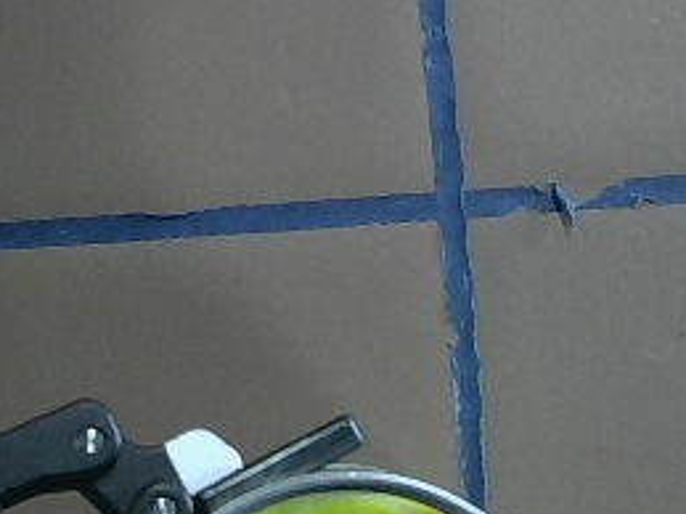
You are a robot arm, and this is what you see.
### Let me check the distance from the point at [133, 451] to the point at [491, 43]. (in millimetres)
About 244 mm apart.

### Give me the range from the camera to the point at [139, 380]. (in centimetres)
The point at [139, 380] sits about 41.6 cm away.

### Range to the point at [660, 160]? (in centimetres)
The camera is 42.5 cm from the point at [660, 160].

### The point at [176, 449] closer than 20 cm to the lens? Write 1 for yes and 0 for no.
0

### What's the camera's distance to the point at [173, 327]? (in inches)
Close to 16.5 in.

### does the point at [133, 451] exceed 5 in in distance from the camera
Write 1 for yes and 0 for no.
1

